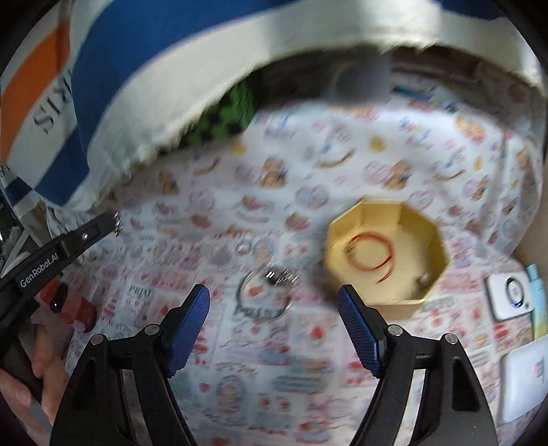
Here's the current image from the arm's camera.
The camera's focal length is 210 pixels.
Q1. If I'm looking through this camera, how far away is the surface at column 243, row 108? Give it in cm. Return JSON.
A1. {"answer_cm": 15.7}

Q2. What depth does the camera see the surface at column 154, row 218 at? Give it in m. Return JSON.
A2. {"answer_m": 0.290}

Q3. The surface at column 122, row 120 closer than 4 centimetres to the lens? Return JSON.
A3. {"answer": false}

